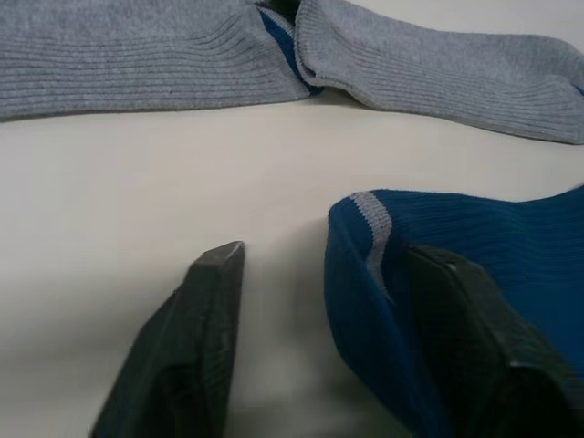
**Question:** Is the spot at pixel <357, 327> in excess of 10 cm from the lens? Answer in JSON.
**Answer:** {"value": false}

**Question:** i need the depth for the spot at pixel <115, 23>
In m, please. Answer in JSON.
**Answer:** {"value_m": 0.125}

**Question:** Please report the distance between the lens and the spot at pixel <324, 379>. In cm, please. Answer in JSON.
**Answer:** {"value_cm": 9.0}

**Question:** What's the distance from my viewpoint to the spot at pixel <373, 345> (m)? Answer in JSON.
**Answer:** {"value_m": 0.076}

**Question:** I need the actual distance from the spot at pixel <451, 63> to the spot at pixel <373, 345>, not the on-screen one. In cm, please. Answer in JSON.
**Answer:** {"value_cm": 16.8}

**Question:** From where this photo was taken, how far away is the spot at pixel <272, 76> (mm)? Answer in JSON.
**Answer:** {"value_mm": 138}

